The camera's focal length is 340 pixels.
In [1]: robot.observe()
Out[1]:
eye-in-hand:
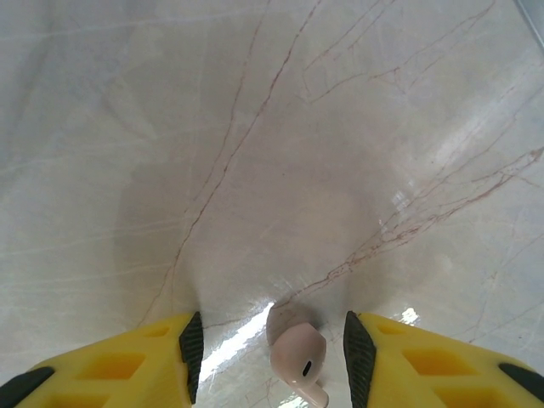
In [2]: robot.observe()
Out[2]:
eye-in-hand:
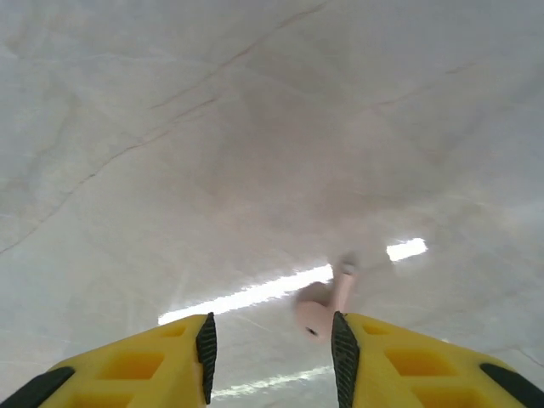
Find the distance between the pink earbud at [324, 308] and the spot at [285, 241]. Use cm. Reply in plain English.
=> About 3.3 cm.
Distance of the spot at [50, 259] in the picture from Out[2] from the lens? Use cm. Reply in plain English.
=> Roughly 13.3 cm from the viewpoint.
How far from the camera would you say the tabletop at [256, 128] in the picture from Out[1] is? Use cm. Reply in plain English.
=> It's about 7.6 cm away.
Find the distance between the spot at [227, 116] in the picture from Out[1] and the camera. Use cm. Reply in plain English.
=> The depth is 7.4 cm.
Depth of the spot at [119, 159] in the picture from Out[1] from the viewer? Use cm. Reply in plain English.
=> The spot at [119, 159] in the picture from Out[1] sits about 7.5 cm away.
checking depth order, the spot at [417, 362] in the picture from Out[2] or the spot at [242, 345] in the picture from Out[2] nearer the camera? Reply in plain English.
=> The spot at [417, 362] in the picture from Out[2] is nearer.
